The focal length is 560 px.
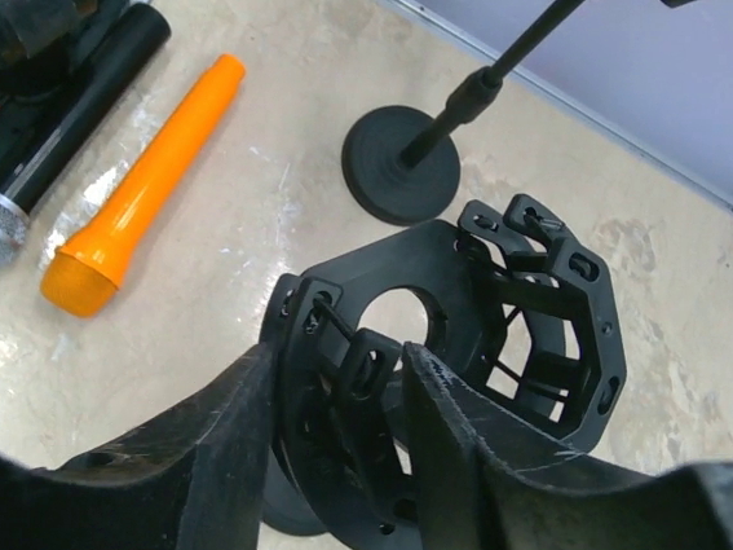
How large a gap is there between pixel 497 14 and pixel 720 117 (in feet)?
0.851

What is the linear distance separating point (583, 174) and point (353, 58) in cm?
26.0

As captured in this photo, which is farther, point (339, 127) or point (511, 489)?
point (339, 127)

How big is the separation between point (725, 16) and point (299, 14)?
375 mm

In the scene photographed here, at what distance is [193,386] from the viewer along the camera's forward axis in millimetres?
409

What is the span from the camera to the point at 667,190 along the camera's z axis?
61.9 cm

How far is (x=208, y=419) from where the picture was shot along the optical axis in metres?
0.088

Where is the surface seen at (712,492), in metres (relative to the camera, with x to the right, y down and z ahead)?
(0.020, 0.013, 0.033)

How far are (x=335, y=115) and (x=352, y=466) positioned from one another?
400 millimetres

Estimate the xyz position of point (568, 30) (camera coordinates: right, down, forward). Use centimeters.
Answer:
(20.0, -24.3, 56.9)

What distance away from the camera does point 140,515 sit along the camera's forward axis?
0.054m

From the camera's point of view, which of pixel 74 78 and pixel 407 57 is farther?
pixel 407 57

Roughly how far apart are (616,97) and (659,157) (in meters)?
0.085

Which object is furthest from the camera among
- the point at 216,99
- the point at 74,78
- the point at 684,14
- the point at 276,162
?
the point at 684,14

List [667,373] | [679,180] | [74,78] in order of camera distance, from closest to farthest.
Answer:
[74,78]
[667,373]
[679,180]

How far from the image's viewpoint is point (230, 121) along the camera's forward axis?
0.463m

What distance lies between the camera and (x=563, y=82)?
628 mm

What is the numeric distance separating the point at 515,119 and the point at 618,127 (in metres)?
0.150

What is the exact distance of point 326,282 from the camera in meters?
0.158

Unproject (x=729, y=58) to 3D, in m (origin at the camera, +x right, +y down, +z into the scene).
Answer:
(0.339, -0.202, 0.541)

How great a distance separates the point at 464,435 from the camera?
0.085 meters

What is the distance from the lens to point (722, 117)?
0.603 meters
